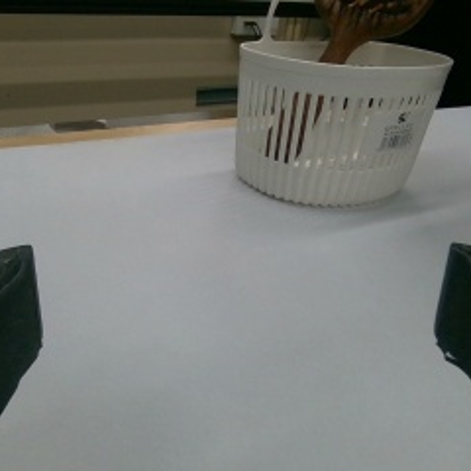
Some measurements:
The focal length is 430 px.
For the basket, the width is 13 cm.
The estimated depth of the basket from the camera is 28 cm.
